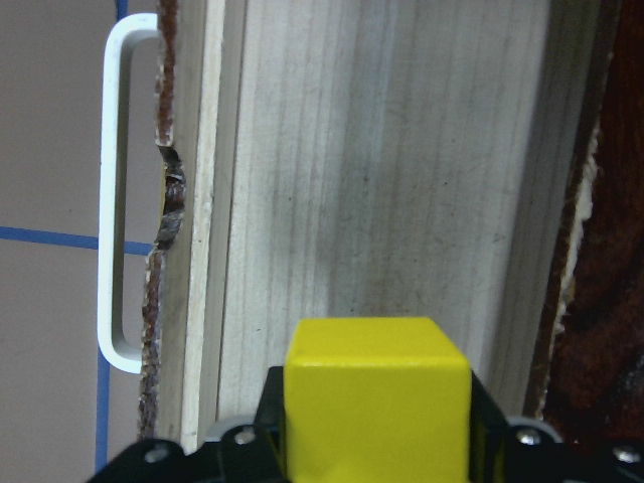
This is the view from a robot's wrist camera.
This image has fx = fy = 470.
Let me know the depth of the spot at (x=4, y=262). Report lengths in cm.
Roughly 36.4 cm

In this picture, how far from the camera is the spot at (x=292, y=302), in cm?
Roughly 25.5 cm

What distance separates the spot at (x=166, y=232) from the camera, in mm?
Roughly 195 mm

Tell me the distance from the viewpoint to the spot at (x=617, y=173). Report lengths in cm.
Roughly 16.2 cm

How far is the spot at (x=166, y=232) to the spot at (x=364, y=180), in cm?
Roughly 10.4 cm

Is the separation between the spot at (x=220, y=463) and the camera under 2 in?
No

